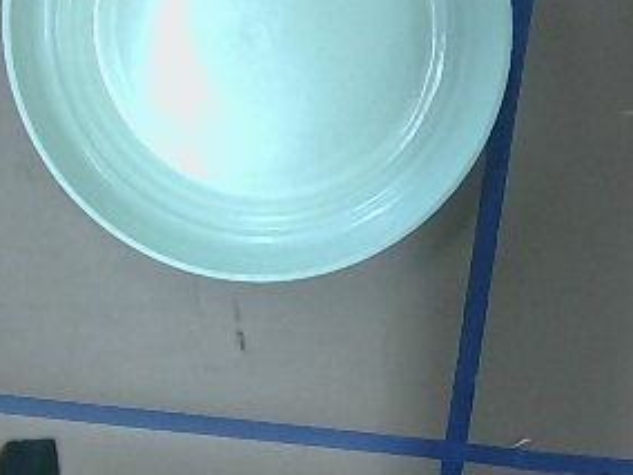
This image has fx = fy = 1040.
**Looking at this photo, would you say point (449, 464) is nearer to the camera than point (384, 54)?**
Nope

**How far away from the viewer does point (536, 148) sit? [cm]**
43.6 cm

**Judging from the image, how far is point (449, 464) from point (239, 121)? [cm]**
18.8 cm

**please estimate depth for point (355, 183)
[cm]**
43.4 cm

**Distance from point (384, 54) to point (536, 148)? [cm]**
7.5 cm

**what is distance of point (391, 237) to the camera
[cm]**
42.4 cm

**Let me check the distance from point (355, 183) to point (391, 237). [cm]**
2.8 cm

**How far away from the viewer does point (239, 121) sit? [cm]**
43.2 cm

